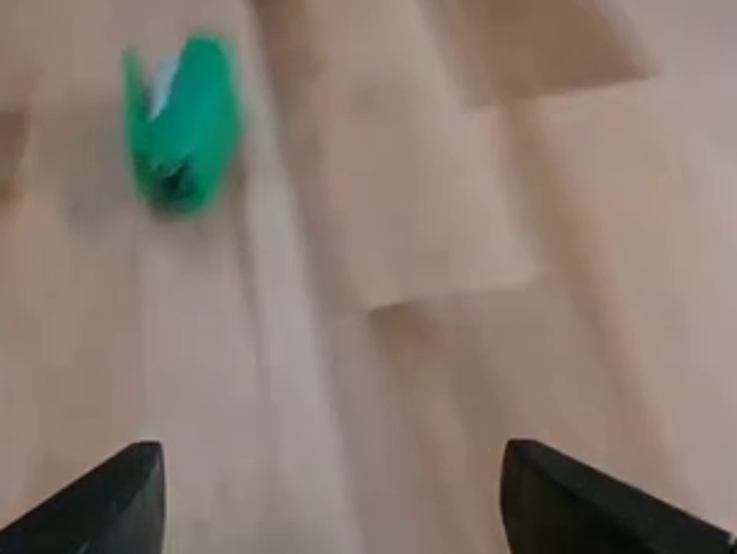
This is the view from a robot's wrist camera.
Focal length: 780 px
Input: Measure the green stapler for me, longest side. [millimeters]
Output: 38 mm.
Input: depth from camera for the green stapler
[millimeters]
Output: 165 mm.
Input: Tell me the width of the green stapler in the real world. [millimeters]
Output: 27 mm.
